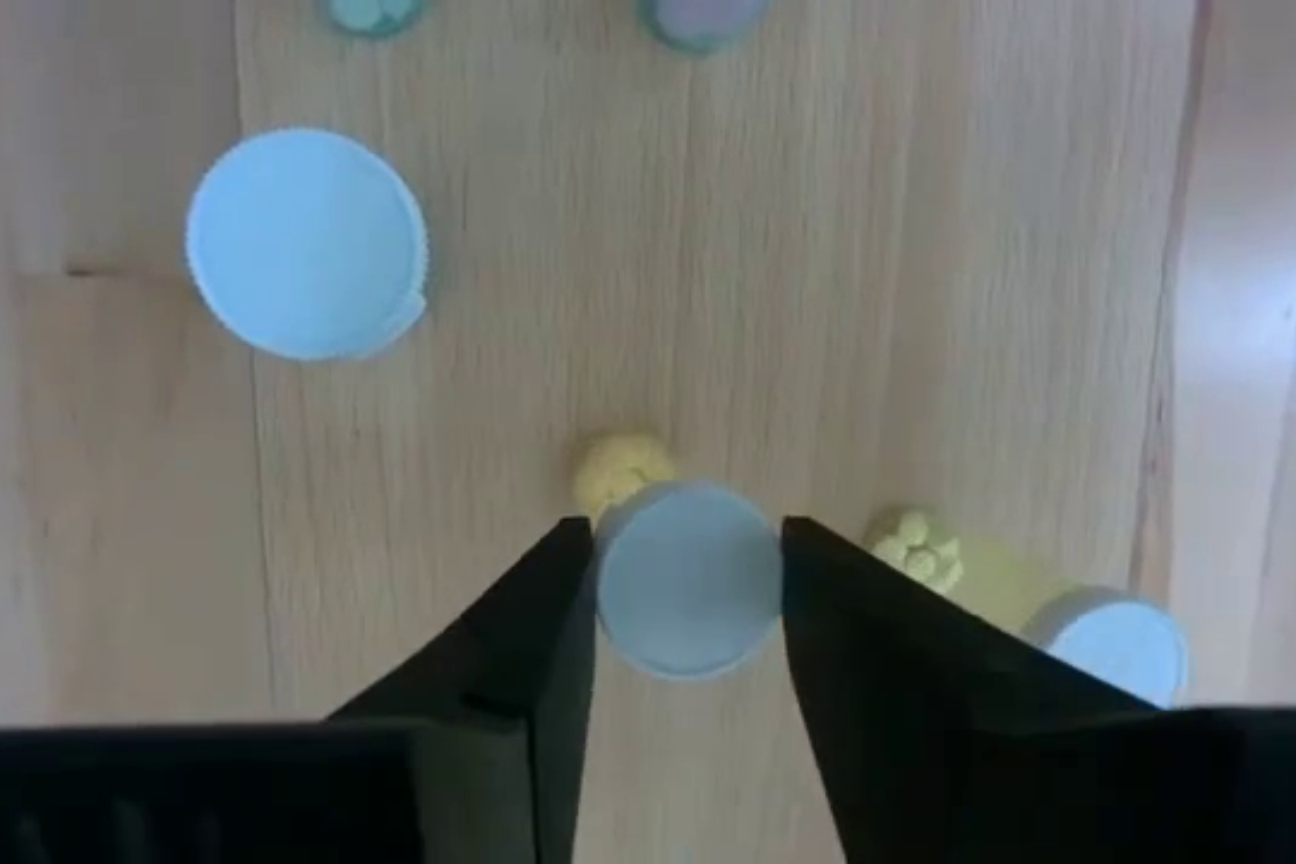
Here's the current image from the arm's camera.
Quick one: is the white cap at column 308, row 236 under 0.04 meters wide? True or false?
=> True
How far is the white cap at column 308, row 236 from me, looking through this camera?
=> 8.9 centimeters
